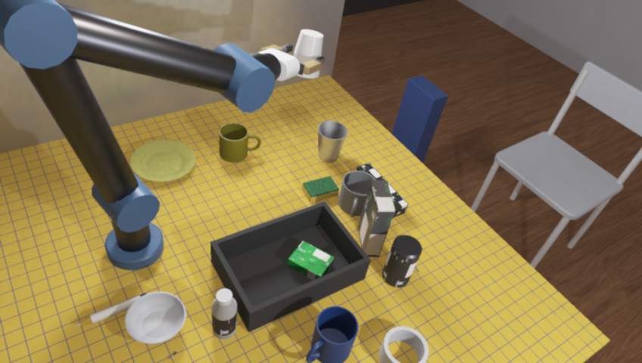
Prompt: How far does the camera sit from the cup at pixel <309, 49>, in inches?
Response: About 45.2 in.

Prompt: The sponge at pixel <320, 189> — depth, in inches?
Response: About 52.0 in.

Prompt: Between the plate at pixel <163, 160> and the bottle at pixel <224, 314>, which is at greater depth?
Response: The plate.

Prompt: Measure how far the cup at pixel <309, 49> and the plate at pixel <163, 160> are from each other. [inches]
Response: About 20.4 in.

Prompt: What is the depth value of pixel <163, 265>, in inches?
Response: About 44.1 in.

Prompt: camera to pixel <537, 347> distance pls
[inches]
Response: About 43.2 in.

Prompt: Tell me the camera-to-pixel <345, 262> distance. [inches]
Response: About 46.8 in.

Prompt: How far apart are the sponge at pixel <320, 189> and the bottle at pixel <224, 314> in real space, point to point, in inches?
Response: About 18.8 in.

